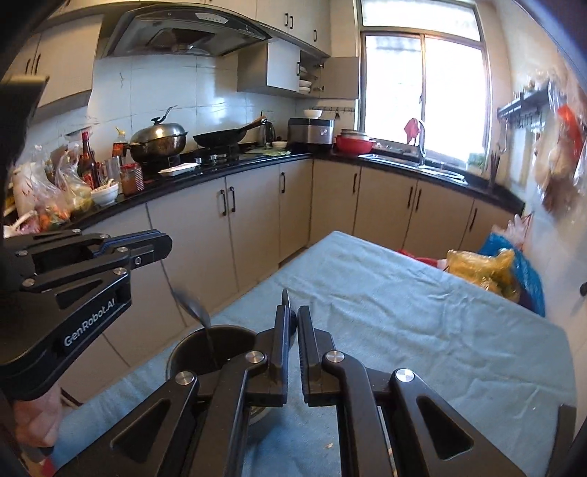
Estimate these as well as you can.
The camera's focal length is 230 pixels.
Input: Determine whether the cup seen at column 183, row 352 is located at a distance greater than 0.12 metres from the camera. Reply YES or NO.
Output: YES
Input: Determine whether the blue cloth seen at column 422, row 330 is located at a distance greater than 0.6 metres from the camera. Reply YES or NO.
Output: NO
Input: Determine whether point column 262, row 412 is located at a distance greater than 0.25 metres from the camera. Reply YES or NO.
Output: NO
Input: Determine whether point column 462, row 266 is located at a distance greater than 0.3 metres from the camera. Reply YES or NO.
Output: YES
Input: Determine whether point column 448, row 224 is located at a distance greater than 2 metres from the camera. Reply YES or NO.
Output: NO
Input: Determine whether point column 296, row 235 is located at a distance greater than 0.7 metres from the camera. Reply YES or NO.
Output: YES
